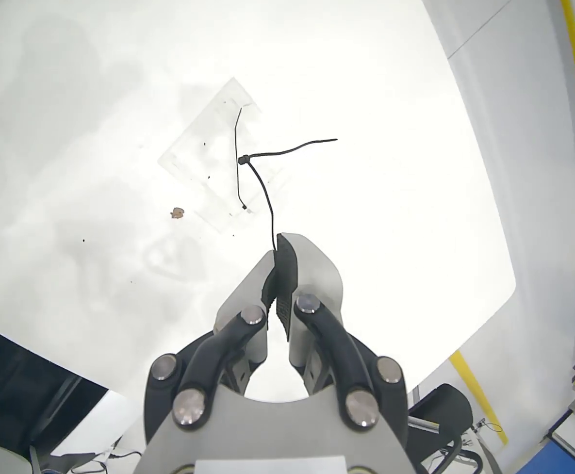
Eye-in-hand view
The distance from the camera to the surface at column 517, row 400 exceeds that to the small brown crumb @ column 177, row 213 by 2.05 m.
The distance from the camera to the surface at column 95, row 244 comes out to 0.24 m.
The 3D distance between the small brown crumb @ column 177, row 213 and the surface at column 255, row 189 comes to 0.09 m.
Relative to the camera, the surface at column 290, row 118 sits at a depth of 0.25 m.
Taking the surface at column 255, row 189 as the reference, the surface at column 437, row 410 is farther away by 0.53 m.
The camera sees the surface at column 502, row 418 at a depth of 2.22 m.
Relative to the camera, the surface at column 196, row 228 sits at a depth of 0.26 m.
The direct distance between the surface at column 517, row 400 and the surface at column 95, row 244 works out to 3.81 m.
